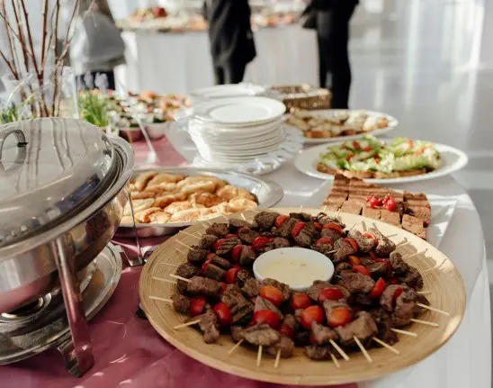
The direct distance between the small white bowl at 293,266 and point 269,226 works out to 12 cm.
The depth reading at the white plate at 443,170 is 145 cm.
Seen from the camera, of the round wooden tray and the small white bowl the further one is the small white bowl.
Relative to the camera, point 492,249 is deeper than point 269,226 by 104 cm.
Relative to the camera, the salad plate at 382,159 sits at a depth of 154 cm.
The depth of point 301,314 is 97 cm.
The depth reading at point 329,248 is 109 cm.
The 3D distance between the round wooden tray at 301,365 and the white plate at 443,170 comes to 66 cm.
